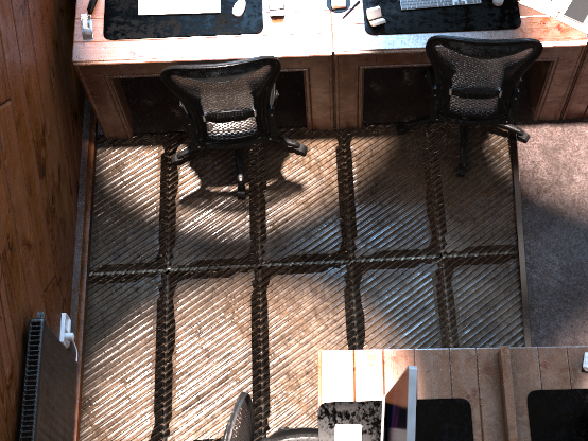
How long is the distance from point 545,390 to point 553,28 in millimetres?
2052

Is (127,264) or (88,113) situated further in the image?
(88,113)

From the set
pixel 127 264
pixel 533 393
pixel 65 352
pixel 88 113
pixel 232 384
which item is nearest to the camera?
pixel 533 393

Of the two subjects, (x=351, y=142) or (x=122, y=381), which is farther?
(x=351, y=142)

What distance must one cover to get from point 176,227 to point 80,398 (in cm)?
111

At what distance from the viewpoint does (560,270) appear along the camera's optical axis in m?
5.21

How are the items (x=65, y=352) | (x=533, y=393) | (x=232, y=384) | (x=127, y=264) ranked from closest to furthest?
(x=533, y=393) → (x=65, y=352) → (x=232, y=384) → (x=127, y=264)

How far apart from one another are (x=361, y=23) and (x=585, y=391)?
230 cm

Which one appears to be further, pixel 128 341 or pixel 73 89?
pixel 73 89

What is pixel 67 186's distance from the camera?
5.27 meters

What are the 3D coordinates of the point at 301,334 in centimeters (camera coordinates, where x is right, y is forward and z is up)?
(4, 512, -62)

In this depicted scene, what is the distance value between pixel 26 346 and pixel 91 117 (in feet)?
5.94

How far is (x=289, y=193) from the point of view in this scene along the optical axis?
5.52 m

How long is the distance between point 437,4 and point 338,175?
1127 millimetres

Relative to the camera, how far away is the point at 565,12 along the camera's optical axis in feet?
16.7

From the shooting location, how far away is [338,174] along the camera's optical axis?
5577 mm

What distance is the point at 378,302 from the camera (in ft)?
17.0

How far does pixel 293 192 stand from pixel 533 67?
1.62m

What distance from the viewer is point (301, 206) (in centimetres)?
549

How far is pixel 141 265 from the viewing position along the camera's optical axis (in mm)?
5361

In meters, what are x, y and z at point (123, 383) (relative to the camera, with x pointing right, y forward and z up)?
(-0.90, 5.05, -0.87)

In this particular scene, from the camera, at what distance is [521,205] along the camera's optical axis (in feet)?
17.7

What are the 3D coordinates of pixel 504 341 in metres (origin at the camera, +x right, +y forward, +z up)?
(1.15, 5.04, -0.66)
